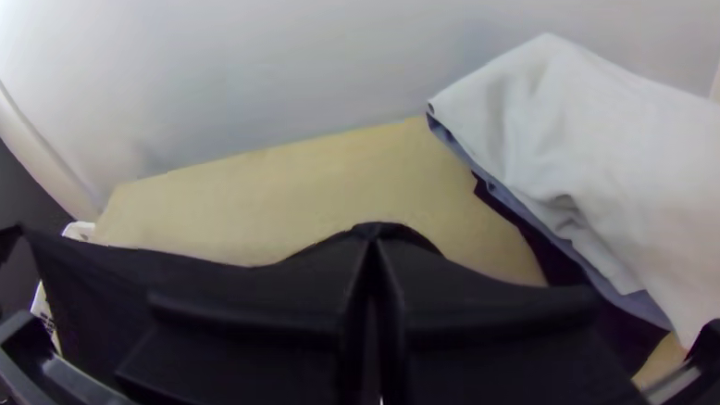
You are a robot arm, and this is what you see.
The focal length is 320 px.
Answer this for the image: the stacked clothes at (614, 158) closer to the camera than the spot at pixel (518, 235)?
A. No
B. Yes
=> B. Yes
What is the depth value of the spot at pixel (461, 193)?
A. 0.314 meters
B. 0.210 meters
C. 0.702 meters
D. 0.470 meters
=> A. 0.314 meters
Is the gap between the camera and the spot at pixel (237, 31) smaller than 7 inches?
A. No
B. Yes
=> A. No
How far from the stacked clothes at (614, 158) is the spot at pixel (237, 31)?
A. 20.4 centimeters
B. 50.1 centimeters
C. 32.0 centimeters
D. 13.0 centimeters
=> B. 50.1 centimeters
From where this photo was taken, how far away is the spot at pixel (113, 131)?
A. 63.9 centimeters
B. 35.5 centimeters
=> A. 63.9 centimeters
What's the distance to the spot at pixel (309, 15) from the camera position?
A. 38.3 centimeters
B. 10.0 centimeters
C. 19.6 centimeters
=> A. 38.3 centimeters
